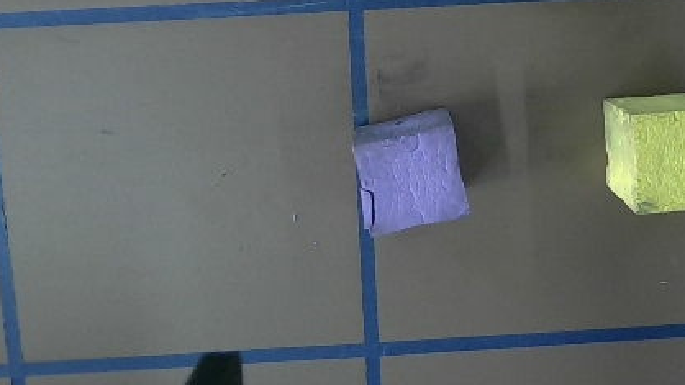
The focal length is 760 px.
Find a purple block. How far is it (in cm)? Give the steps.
Pixel: (410, 177)
Edge pixels: (398, 120), (417, 224)
Apparent span = sqrt((417 - 398)**2 + (224 - 120)**2) = 106 px
Actual span ~ 6.6 cm
Depth = focal length * actual span / apparent span = 760 * 6.6 / 106 = 47.3 cm
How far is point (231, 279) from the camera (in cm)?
51.3
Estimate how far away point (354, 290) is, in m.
0.52
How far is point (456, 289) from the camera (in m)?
0.52
